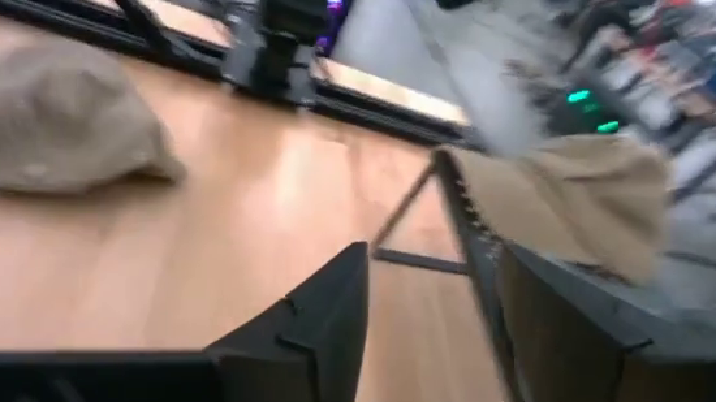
In which direction, left or right, would the tan hat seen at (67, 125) travel across the frame if it were taken away from the middle?
left
Is it accurate to tell a viewer of this photo that the tan hat sits on the right side of the brim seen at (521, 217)?
no
Do you disagree or agree: the gripper isn't to the left of the brim in the wrist camera image.
disagree
